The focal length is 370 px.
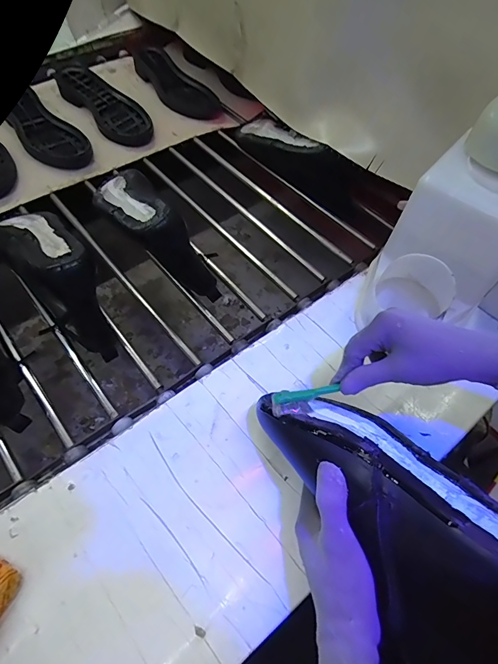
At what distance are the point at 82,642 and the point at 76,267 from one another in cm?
35.8

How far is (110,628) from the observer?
31.8cm

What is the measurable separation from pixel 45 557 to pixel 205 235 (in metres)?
0.643

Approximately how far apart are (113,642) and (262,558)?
140mm

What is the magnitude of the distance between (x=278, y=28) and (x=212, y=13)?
24.6 cm

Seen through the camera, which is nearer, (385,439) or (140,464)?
(385,439)

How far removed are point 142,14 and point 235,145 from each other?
43.3 centimetres

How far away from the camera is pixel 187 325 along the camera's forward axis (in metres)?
0.700

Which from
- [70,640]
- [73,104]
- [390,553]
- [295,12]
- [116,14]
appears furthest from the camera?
[116,14]

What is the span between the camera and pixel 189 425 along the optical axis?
0.411 meters

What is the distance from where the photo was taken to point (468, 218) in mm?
397

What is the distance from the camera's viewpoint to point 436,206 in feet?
1.345

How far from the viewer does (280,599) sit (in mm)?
332

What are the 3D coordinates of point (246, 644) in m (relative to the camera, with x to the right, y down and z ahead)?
(-0.002, 0.265, 0.316)

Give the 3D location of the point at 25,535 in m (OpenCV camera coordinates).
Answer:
(-0.210, 0.192, 0.350)

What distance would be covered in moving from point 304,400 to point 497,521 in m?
0.169

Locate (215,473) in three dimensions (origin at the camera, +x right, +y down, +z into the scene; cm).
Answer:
(-3.5, 14.7, 38.8)

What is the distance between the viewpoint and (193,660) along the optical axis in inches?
12.13

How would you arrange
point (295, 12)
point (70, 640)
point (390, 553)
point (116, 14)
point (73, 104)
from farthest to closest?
1. point (116, 14)
2. point (73, 104)
3. point (295, 12)
4. point (70, 640)
5. point (390, 553)

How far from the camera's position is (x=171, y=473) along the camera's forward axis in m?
0.385

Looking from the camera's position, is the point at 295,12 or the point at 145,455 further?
the point at 295,12

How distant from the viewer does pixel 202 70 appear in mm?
847

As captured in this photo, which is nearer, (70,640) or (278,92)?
(70,640)
